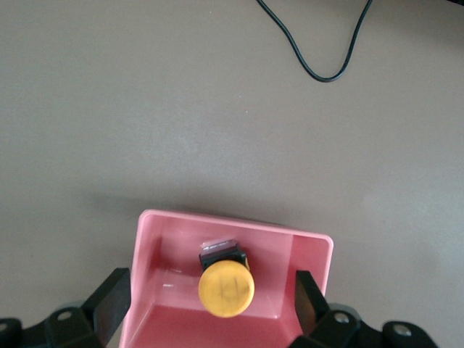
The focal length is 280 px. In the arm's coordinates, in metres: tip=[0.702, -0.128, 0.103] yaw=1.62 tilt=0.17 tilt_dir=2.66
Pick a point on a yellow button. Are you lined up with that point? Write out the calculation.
Yellow button: at (226, 286)
Spot straight below the gripper: (213, 261)
Gap right in the image ≈ 0.008 m
Gap up in the image ≈ -0.015 m
Image right, in the arm's axes = (cos(yaw), sin(yaw)) = (cos(1.62), sin(1.62)) = (-0.049, 0.999)
Image up, in the arm's axes = (-sin(yaw), cos(yaw)) = (-0.999, -0.049)
Move = gap right × image right + gap up × image up = 0.008 × (-0.049, 0.999) + (-0.015) × (-0.999, -0.049) = (0.015, 0.009) m
New position = tip + move = (0.702, -0.128) + (0.015, 0.009) = (0.717, -0.119) m
Length of the move = √(0.015² + 0.009²) = 0.017 m
Lined up (within 0.02 m)? 0.017 < 0.02, so yes
